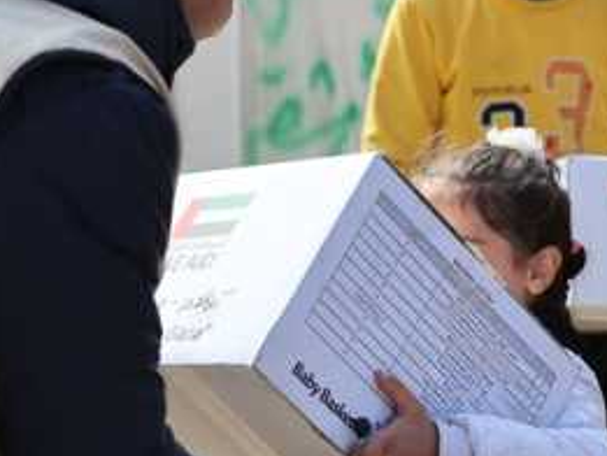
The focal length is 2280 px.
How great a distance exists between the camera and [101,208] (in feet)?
6.70

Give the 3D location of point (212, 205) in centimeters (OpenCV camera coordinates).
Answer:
(-11, -3, 274)

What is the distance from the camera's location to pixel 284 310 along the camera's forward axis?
2.41 meters

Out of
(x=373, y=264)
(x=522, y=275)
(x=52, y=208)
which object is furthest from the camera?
(x=522, y=275)

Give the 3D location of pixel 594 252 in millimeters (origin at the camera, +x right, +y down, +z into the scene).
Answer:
(528, 44, 4179)

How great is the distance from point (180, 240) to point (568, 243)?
761 mm

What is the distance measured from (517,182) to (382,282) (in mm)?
693

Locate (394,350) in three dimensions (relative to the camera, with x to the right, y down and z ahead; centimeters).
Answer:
(10, 14, 254)

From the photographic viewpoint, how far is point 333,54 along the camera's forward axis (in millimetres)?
6645

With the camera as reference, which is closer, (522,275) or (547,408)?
(547,408)

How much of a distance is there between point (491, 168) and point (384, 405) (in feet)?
2.42

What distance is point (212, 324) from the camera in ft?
8.17

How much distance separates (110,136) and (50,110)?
0.06 meters

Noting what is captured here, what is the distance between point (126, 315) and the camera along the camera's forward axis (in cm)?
207

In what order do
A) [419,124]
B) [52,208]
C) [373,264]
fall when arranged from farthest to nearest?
[419,124] > [373,264] > [52,208]

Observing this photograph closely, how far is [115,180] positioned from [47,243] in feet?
0.28

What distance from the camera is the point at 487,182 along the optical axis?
125 inches

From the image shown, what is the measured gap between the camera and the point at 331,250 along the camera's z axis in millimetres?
2473

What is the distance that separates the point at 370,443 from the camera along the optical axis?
2.47 meters

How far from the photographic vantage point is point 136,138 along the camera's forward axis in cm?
207

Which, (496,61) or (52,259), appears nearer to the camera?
(52,259)

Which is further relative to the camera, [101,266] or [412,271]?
[412,271]

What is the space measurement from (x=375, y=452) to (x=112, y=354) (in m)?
0.49
